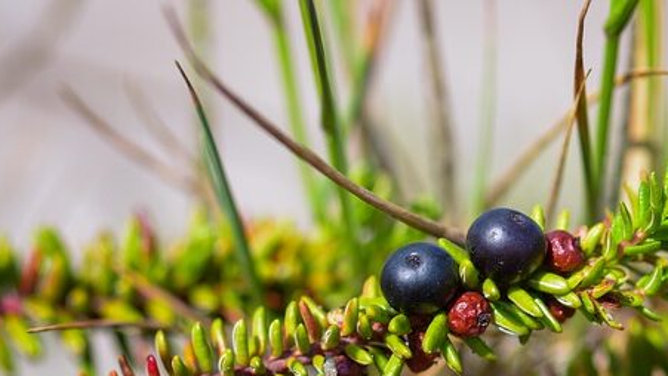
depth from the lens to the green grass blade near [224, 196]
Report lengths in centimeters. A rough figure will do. I'd estimate 15 cm.
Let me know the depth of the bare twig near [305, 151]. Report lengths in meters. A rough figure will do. Maybe 0.14 m.
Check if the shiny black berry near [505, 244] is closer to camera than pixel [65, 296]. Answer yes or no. yes
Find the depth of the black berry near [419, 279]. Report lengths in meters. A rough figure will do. Maybe 0.13 m.
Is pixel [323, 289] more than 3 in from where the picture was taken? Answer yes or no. yes
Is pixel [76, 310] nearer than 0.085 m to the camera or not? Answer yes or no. no
